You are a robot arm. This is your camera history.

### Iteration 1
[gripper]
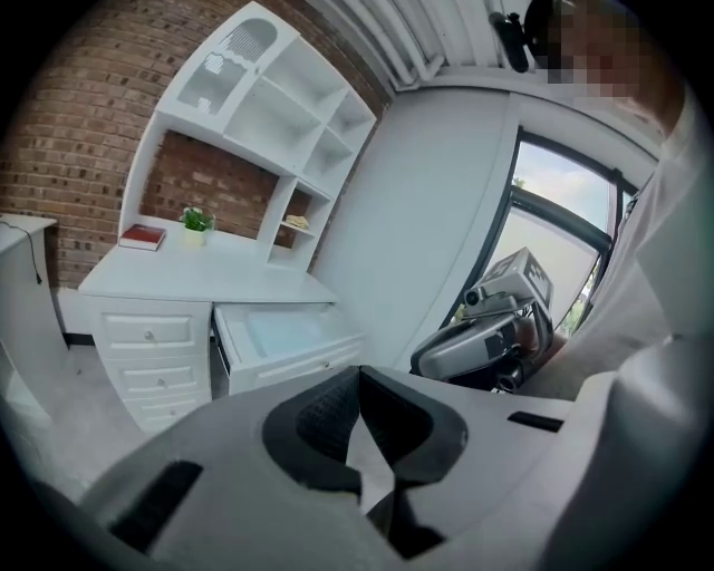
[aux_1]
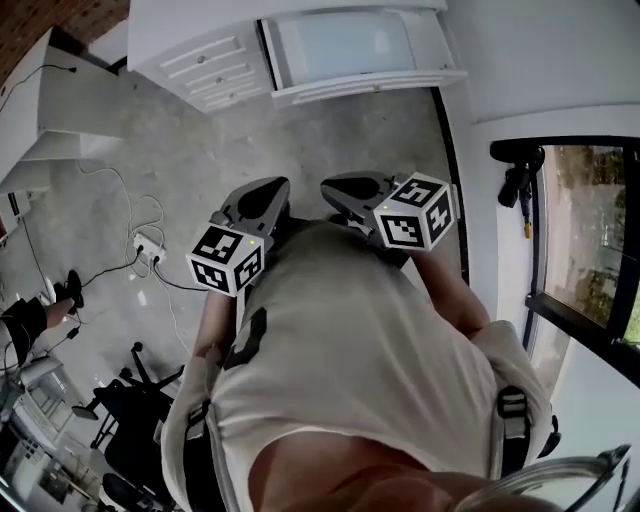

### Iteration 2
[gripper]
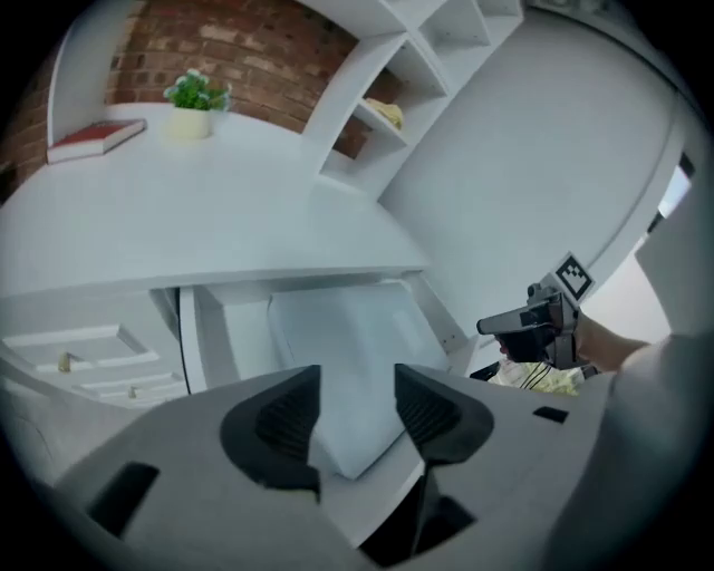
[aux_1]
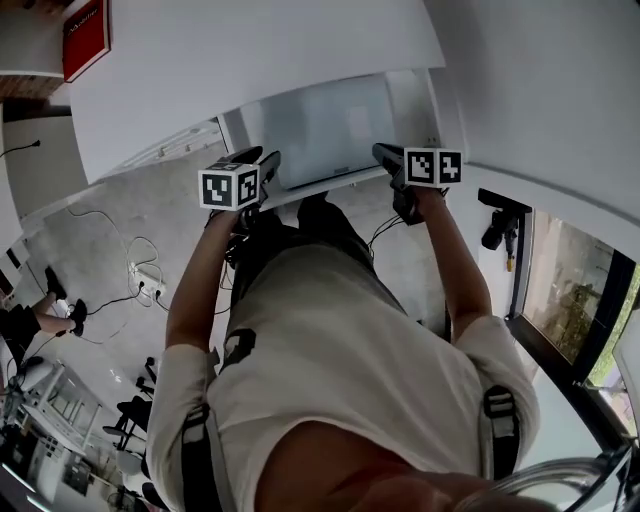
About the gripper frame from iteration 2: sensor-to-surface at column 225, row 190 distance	19.9 cm
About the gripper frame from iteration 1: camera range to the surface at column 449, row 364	12.2 cm
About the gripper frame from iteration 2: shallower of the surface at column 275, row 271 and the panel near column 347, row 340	the surface at column 275, row 271
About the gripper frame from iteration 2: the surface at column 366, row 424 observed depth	17.3 cm
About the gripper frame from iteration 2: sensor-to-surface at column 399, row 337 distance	30.4 cm
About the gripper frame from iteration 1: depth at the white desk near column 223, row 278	53.4 cm
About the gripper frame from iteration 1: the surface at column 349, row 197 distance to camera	126.2 cm
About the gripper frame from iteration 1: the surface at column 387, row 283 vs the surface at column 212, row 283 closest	the surface at column 212, row 283
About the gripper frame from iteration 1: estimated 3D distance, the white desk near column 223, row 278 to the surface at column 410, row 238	98.9 cm
